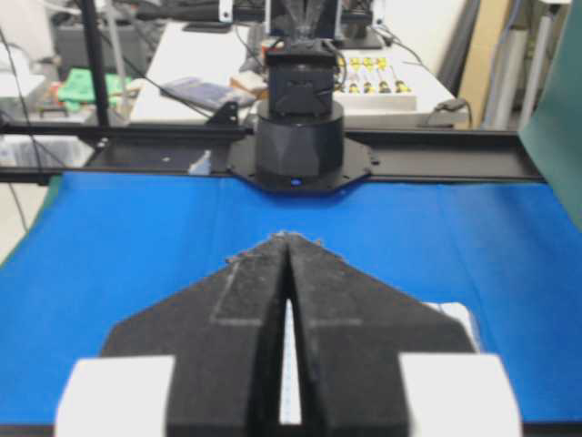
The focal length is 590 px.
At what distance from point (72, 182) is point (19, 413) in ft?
1.25

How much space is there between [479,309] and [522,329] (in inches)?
1.72

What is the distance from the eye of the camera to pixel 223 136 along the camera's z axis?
3.036 feet

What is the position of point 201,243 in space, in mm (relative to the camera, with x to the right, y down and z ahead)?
(-97, 19, 670)

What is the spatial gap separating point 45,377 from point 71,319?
74 millimetres

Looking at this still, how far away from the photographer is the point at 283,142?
0.76 meters

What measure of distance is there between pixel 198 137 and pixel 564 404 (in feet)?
2.07

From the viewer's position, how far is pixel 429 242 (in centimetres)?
70.2

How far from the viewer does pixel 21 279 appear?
594mm

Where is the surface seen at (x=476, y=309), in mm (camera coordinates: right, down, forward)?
(192, 83, 599)

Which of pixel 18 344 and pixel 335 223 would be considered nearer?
pixel 18 344

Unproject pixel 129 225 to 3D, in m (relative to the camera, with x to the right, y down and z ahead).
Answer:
(-0.185, -0.002, 0.692)

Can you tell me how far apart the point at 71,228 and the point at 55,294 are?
0.398ft

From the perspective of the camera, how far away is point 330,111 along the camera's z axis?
74.7cm

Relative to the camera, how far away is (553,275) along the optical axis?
65.7 cm

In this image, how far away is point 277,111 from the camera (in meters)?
0.74

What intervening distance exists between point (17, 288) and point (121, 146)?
13.78 inches

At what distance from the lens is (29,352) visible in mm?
514

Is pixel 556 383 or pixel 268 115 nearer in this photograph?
pixel 556 383

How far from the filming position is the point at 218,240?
0.68m
